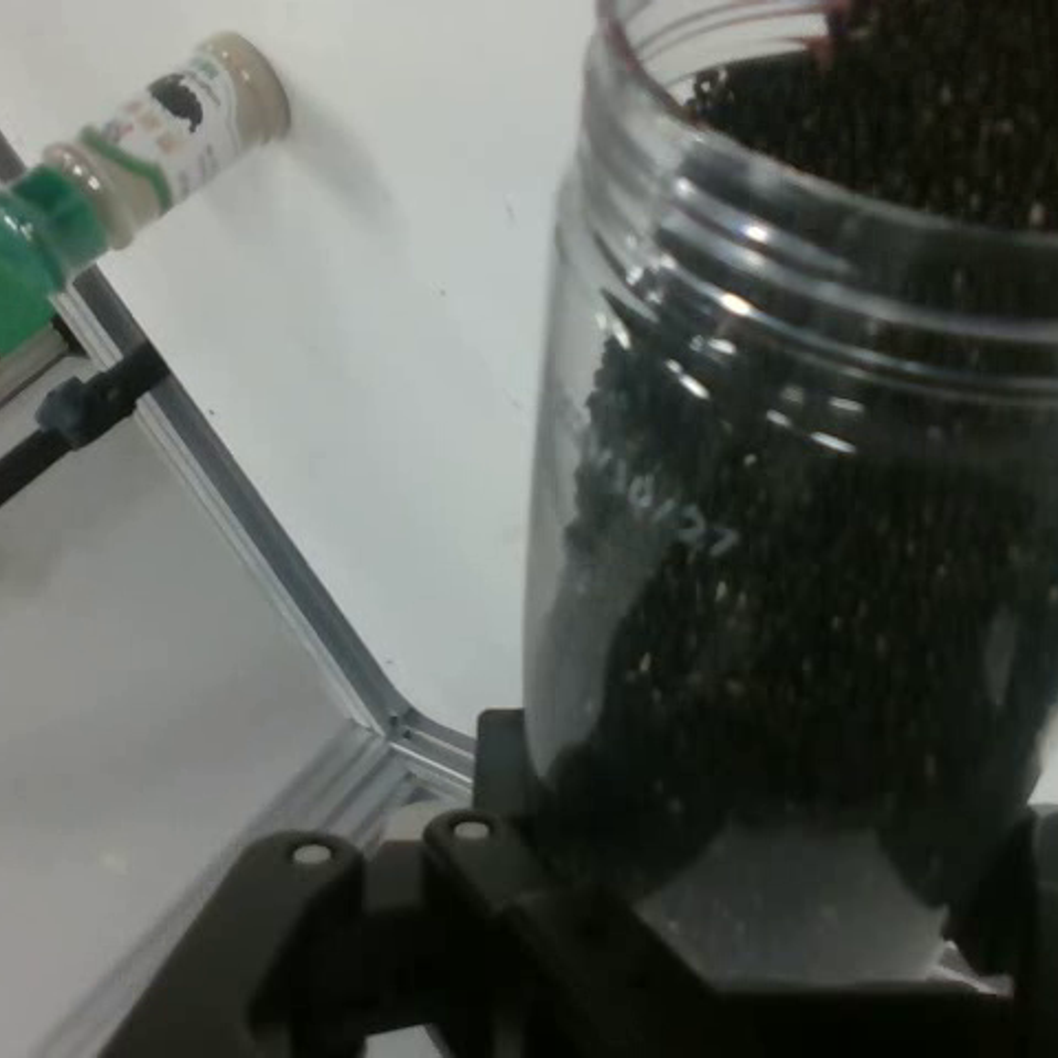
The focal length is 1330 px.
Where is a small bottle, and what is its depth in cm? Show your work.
Location: (100, 186)
Opposite edges: (5, 253), (273, 70)
Apparent size = sqrt((273 - 5)^2 + (253 - 70)^2) = 325 px
Real size: about 10.8 cm
Distance from the camera = focal length * real size / apparent size = 1330 * 10.8 / 325 = 44.2 cm
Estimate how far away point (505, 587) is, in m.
0.613
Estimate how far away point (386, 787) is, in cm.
109.7
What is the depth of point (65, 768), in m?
1.385
